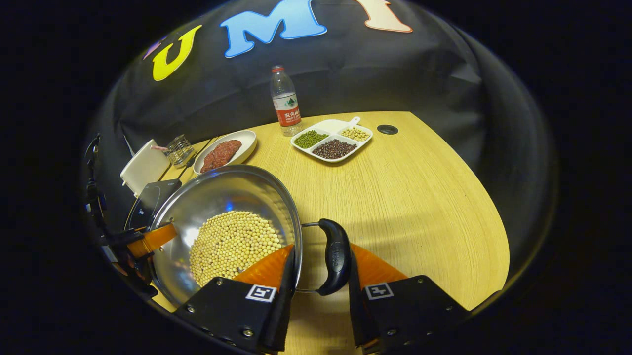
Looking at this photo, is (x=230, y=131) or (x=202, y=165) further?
(x=230, y=131)

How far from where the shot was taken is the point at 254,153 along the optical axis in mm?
375

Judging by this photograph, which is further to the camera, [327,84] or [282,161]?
[327,84]

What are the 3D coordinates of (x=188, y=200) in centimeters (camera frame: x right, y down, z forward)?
(-22.1, 3.8, 20.3)

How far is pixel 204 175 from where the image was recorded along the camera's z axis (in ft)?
0.702

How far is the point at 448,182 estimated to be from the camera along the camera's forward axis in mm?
208

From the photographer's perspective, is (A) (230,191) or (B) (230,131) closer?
(A) (230,191)

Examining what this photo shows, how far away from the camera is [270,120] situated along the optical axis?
0.499 meters

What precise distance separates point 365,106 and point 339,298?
542 mm

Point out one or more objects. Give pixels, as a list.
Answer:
- cooktop (148, 199)

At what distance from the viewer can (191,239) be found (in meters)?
0.185

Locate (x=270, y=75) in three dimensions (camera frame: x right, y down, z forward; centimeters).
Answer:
(-14.6, -37.8, 37.3)

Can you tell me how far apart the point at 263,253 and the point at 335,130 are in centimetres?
32.4

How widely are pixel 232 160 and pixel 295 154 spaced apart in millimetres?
142

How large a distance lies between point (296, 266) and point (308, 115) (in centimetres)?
49.3

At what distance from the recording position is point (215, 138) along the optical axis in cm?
50.0

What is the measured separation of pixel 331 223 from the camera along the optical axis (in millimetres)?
137

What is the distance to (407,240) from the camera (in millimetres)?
162
